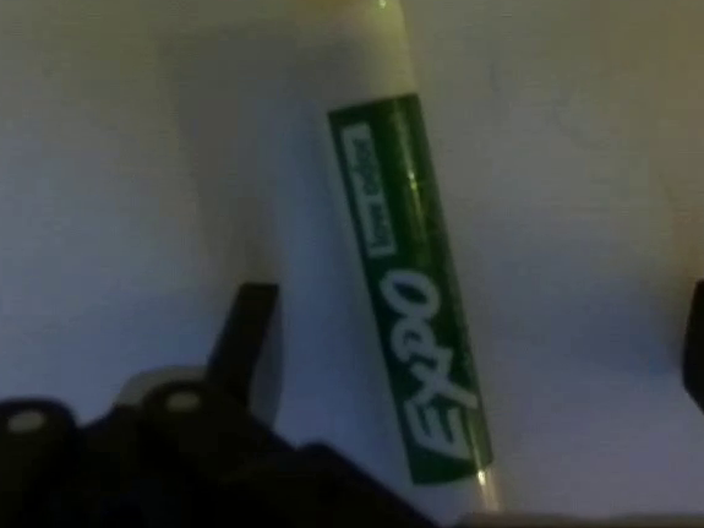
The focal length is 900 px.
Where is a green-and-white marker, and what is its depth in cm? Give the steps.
Position in the image: (367, 91)
Opposite edges: (359, 270), (449, 251)
Size in pixels = √((449 - 359)² + (270 - 251)²) = 92 px
Actual size ≈ 1.5 cm
Depth = focal length × actual size / size in pixels = 900 × 1.5 / 92 = 14.7 cm
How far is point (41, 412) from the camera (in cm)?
10.9
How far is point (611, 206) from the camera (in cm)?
16.5
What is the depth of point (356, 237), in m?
0.149
